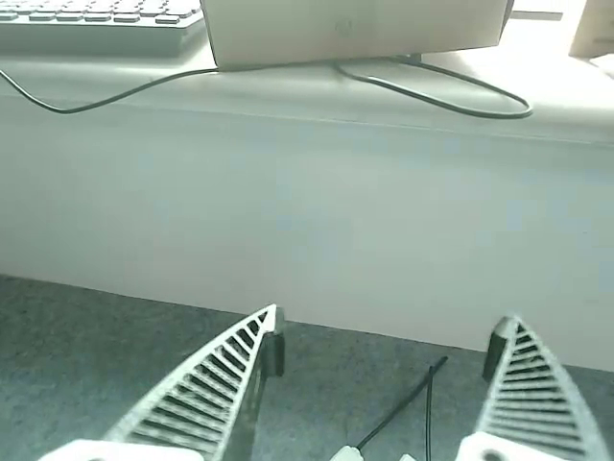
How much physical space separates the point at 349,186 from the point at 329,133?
48mm

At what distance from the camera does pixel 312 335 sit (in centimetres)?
44.0

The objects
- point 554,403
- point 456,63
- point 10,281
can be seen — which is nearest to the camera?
point 554,403

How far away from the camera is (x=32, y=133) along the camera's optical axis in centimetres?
36.9

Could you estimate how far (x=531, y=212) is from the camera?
32.2 cm

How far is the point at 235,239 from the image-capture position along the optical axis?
401 mm

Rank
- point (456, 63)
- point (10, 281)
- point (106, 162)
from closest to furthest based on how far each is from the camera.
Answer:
1. point (456, 63)
2. point (106, 162)
3. point (10, 281)

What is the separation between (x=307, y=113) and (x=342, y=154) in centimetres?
5.9

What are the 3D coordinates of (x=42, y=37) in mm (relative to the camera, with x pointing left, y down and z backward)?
(188, -132, -294)

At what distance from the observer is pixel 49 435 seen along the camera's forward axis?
14.41 inches

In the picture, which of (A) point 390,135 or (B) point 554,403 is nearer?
(B) point 554,403

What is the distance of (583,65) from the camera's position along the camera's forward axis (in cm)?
26.9

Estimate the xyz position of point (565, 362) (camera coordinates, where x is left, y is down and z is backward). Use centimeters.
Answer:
(-23.4, 12.5, -41.2)

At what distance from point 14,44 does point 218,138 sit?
152mm

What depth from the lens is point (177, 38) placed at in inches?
10.82

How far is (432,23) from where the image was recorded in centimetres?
24.7

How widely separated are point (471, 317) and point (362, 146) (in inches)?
7.84

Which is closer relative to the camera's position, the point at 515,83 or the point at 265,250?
the point at 515,83

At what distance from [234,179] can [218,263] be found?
106 mm

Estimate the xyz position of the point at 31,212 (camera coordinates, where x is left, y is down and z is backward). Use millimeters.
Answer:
(288, -18, -435)

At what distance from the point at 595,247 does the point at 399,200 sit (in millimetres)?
151

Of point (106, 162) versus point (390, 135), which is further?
point (106, 162)

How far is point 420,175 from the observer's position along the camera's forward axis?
0.320 metres
